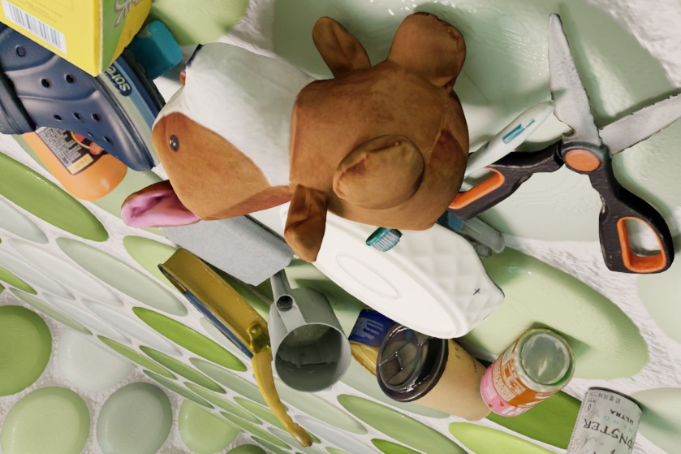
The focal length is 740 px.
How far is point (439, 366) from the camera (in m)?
0.757
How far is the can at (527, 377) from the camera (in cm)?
72.3
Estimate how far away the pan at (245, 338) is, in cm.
90.8
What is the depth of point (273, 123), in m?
0.353
